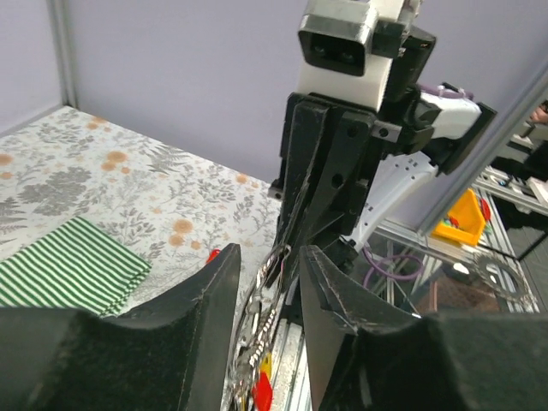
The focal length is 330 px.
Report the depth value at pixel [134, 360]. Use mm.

approximately 40 mm

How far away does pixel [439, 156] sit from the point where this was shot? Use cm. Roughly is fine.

approximately 53 cm

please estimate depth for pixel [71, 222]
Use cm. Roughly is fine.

approximately 60 cm

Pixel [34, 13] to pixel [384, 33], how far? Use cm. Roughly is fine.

approximately 88 cm

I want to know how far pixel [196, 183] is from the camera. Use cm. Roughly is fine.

approximately 80 cm

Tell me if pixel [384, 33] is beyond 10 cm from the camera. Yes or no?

yes

